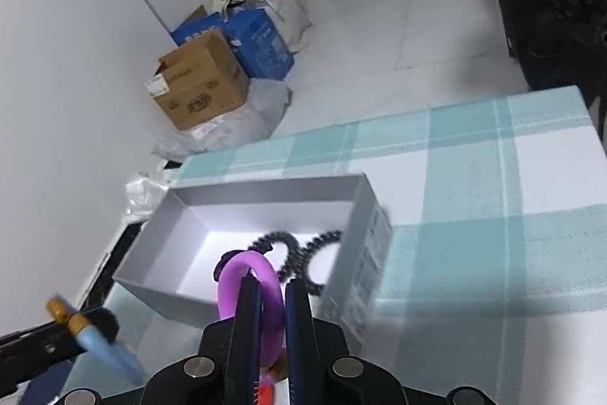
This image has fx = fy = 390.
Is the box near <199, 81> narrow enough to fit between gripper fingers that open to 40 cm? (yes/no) yes
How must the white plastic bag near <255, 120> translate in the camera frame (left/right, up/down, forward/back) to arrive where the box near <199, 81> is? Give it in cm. left by 17.3 cm, up by 12.3 cm and back by 3.4 cm
